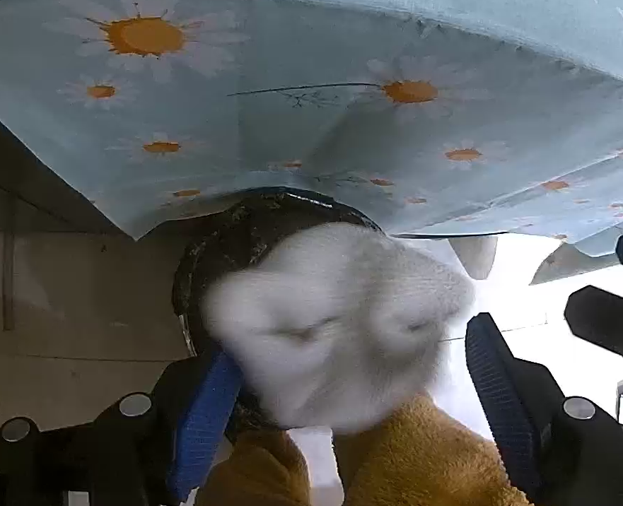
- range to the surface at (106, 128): 19.8 cm.
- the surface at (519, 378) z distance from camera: 8.4 cm.
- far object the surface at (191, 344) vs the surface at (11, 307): The surface at (11, 307).
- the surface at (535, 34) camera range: 12.1 cm.
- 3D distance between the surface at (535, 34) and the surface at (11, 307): 102.5 cm.
